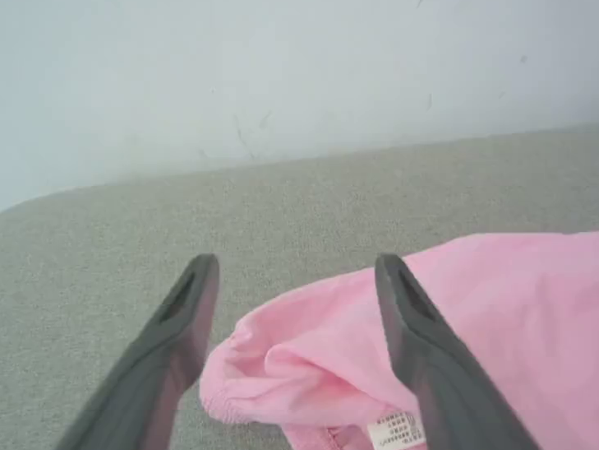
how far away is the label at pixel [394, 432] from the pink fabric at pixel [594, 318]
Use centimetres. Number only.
10.9
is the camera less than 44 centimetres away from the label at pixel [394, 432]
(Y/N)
Y
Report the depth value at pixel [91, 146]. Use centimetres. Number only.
53.9
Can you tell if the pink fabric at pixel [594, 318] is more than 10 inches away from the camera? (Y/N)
N
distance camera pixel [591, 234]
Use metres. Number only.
0.222
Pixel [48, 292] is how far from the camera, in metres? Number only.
0.310
